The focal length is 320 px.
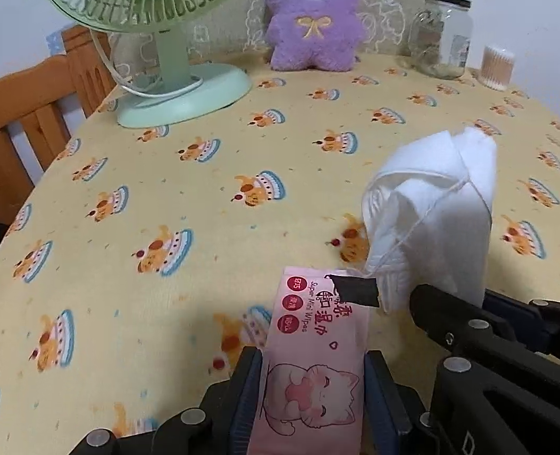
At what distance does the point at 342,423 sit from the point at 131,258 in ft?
0.499

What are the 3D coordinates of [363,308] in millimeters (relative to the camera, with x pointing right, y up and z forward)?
(36, -35, 134)

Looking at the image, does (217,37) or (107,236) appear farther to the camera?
(217,37)

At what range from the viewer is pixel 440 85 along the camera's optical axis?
394mm

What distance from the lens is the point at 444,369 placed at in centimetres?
6.7

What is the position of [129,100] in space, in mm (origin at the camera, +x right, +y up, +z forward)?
(-188, 162, 353)

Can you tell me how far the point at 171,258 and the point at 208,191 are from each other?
6.2 centimetres

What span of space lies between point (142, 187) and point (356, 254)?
0.170 metres

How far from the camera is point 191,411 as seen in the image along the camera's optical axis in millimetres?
73

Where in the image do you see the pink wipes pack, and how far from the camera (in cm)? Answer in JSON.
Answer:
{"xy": [309, 395], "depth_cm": 11.0}

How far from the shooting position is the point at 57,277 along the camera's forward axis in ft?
0.590

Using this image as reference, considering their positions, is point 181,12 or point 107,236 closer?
point 107,236

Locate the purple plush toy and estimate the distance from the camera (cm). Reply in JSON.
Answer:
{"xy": [314, 10], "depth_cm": 36.7}

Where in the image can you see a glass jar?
(444, 37)

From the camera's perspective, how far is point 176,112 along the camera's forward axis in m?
0.326

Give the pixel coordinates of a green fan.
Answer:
(153, 5)

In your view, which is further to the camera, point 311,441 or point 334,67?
point 334,67

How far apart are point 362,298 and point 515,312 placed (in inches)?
2.59

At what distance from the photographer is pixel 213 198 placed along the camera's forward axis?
22.1cm

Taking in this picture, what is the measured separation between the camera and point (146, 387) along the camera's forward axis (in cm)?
12.7

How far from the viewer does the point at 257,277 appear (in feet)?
0.554
